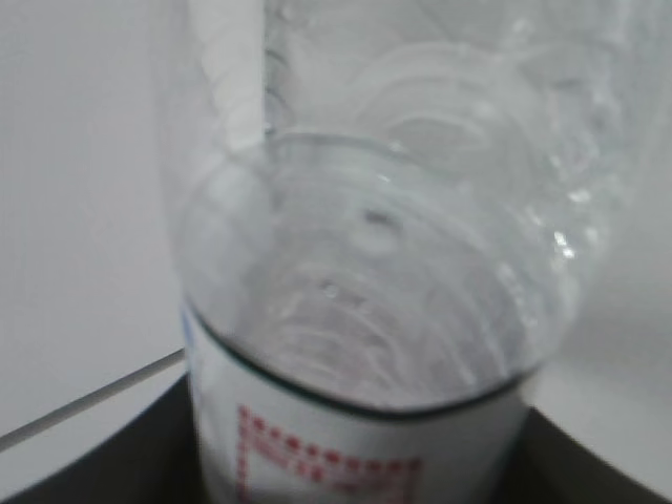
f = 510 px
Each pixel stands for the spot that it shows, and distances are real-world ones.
The straight-line distance between the spot at column 589, row 301 and the spot at column 89, row 216 is 10.6 inches.
The depth of the spot at column 589, row 301 is 8.2 inches.
The estimated distance from the spot at column 14, row 254 to the spot at column 57, row 170 is 2.1 inches.
The spot at column 57, row 170 sits 11.9 inches from the camera.
Comparing how far the spot at column 160, row 349 and the spot at column 14, row 254 are from the camera, the farther is the spot at column 160, row 349.
The spot at column 89, row 216 lies at roughly 12.2 inches from the camera.
The spot at column 160, row 349 and the spot at column 175, row 374 are 0.8 inches apart.
The camera's distance to the spot at column 28, row 322 comes out to 11.3 inches.
